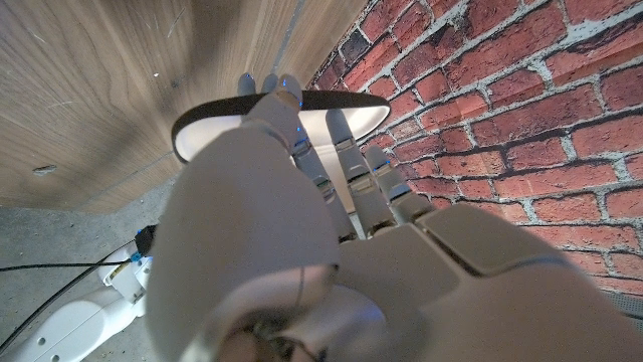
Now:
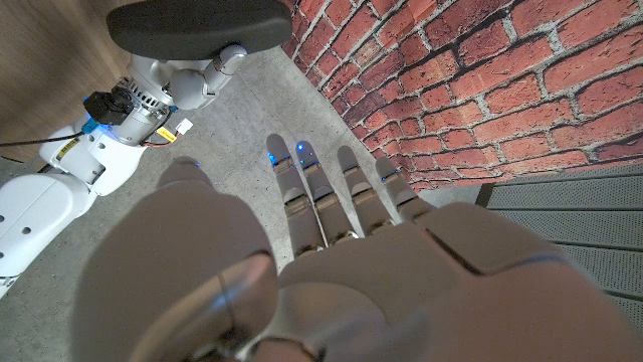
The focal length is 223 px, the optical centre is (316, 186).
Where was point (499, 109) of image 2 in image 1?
[549, 217]
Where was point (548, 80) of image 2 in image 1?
[610, 205]
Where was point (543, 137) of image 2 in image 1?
[599, 257]
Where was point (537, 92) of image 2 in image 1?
[595, 212]
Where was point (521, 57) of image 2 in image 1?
[580, 176]
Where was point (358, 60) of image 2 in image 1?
[394, 134]
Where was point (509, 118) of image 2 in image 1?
[560, 229]
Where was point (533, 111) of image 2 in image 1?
[590, 229]
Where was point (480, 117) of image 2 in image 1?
[525, 219]
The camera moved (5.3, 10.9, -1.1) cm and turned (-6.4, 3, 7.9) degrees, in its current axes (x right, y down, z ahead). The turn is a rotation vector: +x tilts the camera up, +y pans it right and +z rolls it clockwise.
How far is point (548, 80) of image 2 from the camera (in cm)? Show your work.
Same point in image 1: (610, 205)
Lens distortion: small, but non-square pixels can throw off triangulation
Depth by eye ≈ 46.4 cm
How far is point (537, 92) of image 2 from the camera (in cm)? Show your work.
Same point in image 1: (595, 212)
Lens distortion: small, but non-square pixels can throw off triangulation
Depth by eye ≈ 48.4 cm
